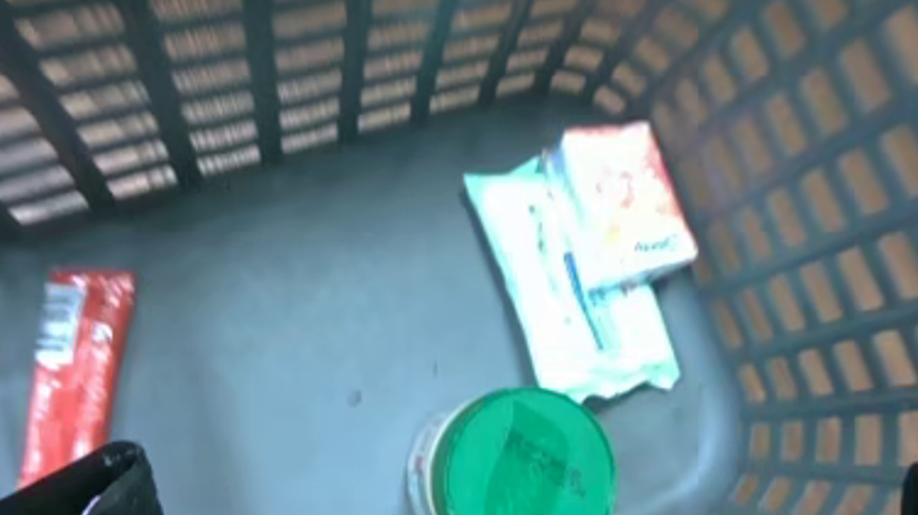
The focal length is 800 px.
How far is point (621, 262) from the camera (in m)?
0.367
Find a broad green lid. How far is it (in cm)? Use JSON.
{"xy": [523, 455], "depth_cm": 28.5}
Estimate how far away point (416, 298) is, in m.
0.378
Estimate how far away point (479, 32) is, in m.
0.328
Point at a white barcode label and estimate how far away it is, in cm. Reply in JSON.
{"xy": [62, 296], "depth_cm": 32.7}
